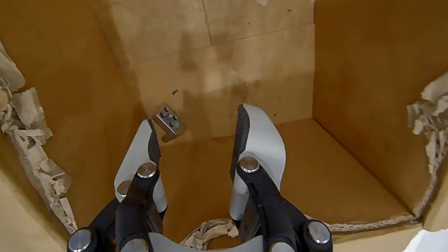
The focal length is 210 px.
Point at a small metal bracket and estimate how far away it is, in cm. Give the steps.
Location: (171, 120)
Edge pixels: (158, 107), (176, 137)
Span in pixels = √((176 − 158)² + (137 − 107)²) = 35 px
True span ≈ 4.4 cm
Depth = focal length × true span / span in pixels = 210 × 4.4 / 35 = 26.4 cm
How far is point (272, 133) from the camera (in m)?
0.095
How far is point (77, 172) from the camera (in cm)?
13.6
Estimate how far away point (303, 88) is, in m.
0.246
